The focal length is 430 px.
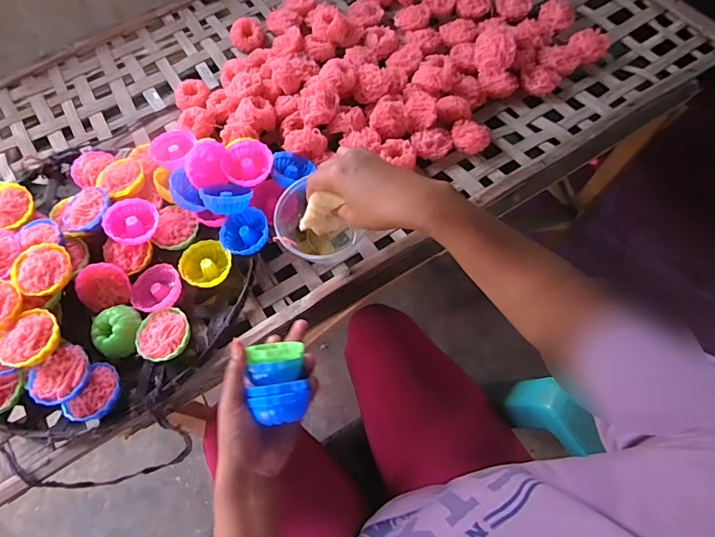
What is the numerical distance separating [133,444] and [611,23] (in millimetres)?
1260

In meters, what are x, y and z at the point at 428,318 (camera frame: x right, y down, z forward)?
(0.186, 0.135, 1.181)

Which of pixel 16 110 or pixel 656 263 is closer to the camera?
pixel 16 110

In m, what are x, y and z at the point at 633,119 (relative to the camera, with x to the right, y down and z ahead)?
(0.385, -0.209, 0.649)

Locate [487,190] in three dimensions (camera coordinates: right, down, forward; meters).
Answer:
(0.164, -0.100, 0.570)

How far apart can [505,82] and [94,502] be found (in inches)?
47.39

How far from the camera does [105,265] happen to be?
0.472 meters

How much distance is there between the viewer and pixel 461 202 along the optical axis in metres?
0.406

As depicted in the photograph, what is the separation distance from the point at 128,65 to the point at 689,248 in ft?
4.604

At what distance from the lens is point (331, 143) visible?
604 mm

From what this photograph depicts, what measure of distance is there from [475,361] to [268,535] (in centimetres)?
85.8

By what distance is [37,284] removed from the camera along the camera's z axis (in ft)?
1.425

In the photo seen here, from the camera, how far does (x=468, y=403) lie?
583 millimetres

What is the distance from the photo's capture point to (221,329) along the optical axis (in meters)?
0.483

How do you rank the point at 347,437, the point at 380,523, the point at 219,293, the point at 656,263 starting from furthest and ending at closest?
the point at 656,263 > the point at 347,437 > the point at 219,293 > the point at 380,523

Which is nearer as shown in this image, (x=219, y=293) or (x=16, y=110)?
(x=219, y=293)

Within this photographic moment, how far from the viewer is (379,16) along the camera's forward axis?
0.696 metres

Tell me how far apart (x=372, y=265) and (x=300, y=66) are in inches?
13.12

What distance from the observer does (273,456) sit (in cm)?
39.7

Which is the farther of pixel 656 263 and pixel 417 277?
pixel 656 263

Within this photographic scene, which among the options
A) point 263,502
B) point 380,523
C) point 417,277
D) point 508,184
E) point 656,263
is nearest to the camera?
point 263,502

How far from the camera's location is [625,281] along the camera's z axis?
4.170 ft

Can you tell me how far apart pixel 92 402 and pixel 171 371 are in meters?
0.082
